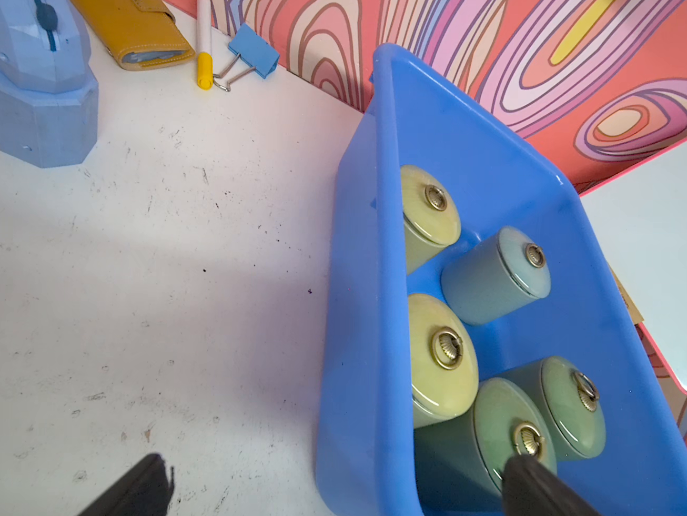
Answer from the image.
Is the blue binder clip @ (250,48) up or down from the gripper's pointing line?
Go up.

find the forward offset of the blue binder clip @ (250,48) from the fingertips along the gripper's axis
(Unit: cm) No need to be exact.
Around 41 cm forward.

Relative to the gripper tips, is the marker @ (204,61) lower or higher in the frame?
The marker @ (204,61) is higher in the frame.

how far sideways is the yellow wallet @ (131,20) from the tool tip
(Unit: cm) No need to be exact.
Looks like 18 cm left.

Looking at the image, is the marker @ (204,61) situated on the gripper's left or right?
Left, that's it.

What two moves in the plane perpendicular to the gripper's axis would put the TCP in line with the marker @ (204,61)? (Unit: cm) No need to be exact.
The gripper should go 13 cm left and 11 cm up.

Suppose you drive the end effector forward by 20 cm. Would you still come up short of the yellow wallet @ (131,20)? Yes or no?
yes

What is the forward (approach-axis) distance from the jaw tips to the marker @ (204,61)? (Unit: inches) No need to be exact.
Estimated 14 in.

